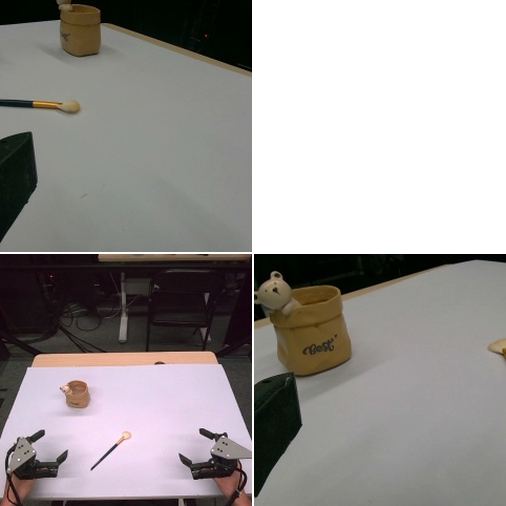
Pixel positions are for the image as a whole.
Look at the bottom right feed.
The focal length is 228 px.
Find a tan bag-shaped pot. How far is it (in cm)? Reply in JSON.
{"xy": [312, 330], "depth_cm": 22.5}
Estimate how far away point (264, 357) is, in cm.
28.6
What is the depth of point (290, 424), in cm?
8.6
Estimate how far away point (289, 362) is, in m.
0.239
